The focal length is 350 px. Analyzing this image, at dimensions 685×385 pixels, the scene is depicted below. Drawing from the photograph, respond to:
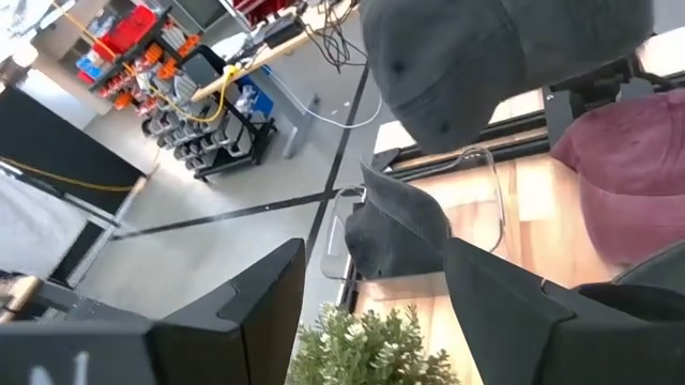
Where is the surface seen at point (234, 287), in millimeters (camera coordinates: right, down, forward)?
(-23, 19, 72)

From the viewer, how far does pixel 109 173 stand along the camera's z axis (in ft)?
13.584

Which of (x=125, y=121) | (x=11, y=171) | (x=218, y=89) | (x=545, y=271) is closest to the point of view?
(x=545, y=271)

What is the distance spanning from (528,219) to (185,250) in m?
3.004

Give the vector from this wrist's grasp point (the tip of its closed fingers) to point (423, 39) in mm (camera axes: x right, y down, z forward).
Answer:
(51, -141, 159)

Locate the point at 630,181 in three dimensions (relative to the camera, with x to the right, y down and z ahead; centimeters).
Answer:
(31.7, -1.6, 38.0)

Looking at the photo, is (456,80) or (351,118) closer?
(456,80)

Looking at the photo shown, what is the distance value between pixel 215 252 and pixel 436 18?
2.709m

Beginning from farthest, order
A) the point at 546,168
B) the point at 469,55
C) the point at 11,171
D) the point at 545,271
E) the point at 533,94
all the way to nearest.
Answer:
1. the point at 11,171
2. the point at 533,94
3. the point at 546,168
4. the point at 545,271
5. the point at 469,55

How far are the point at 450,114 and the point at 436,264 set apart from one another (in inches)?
9.64

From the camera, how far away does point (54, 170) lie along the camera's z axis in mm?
3695

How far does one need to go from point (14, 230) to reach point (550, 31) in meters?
4.625

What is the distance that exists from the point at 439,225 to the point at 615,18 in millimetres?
288

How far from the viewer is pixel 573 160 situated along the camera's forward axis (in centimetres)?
46.1

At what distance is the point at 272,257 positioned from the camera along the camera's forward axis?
9.0 centimetres

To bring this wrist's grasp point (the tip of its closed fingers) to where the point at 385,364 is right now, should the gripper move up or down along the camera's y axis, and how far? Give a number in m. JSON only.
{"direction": "down", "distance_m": 0.123}

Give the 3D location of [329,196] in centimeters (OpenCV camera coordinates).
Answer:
(-10.8, 0.3, 230.8)

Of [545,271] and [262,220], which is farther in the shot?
[262,220]

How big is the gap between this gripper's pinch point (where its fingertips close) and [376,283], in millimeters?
422

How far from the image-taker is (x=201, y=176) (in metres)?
3.584

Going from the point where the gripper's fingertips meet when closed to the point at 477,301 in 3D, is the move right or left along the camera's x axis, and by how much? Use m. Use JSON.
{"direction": "right", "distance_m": 0.022}

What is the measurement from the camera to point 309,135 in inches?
116.69

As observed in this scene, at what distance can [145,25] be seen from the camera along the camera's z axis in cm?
249.2

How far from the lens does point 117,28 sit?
2.410m

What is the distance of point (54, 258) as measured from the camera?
11.688 ft

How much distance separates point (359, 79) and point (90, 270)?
3.755 metres
